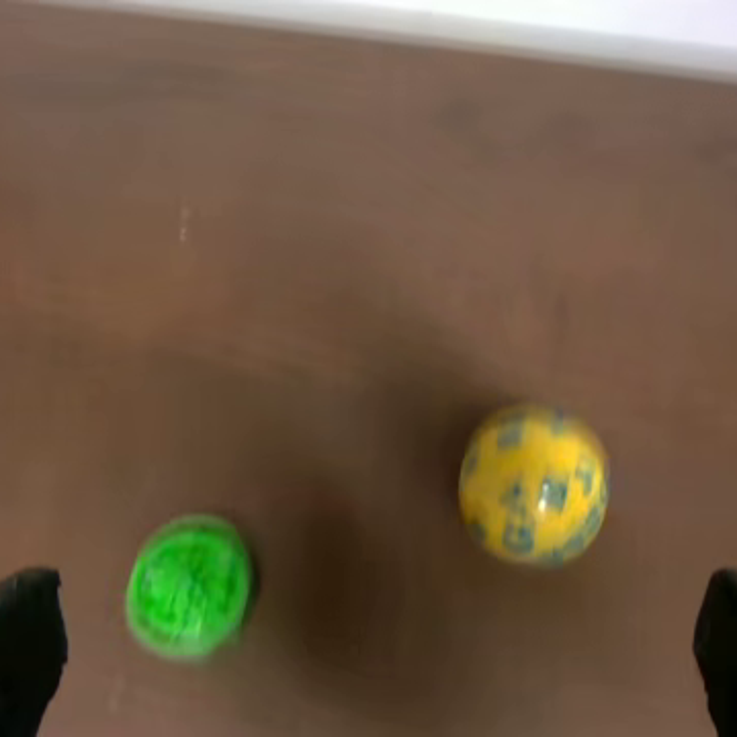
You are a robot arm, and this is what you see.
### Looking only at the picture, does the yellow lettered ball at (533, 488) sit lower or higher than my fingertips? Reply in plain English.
The yellow lettered ball at (533, 488) is higher in the picture.

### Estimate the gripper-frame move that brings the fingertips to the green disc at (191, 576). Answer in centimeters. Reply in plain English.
The fingertips will meet the green disc at (191, 576) after a gripper-frame move of 7.7 cm left, 13.2 cm down and 14.5 cm forward.

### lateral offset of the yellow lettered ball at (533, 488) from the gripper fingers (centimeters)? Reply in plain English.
To line the gripper up with the yellow lettered ball at (533, 488), it needs to move 6.6 cm right.

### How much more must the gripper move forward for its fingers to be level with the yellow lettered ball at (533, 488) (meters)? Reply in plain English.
To be level with the yellow lettered ball at (533, 488), the gripper must still advance 0.152 m.

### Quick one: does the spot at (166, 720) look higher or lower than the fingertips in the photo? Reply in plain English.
In the photo, the spot at (166, 720) appears lower than the fingertips.

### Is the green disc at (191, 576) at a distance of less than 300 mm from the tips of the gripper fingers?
Yes.

